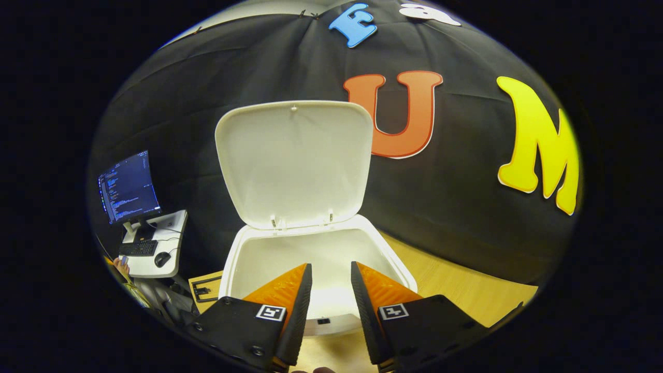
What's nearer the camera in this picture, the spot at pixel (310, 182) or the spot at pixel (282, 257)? spot at pixel (310, 182)
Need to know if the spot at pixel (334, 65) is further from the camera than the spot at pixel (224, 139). yep
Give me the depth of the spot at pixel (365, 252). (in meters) 0.253
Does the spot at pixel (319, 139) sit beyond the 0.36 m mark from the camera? nope
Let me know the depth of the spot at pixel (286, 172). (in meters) 0.192
